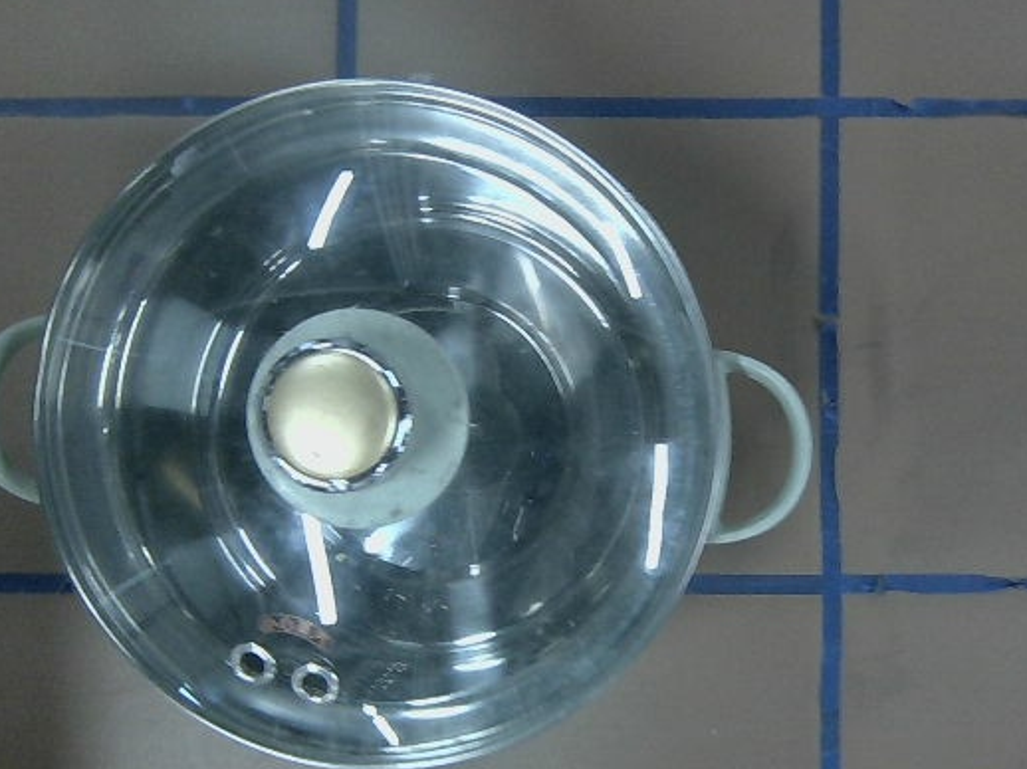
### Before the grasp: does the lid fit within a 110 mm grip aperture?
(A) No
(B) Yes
(A)

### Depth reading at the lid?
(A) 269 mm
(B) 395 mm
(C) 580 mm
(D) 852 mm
(A)

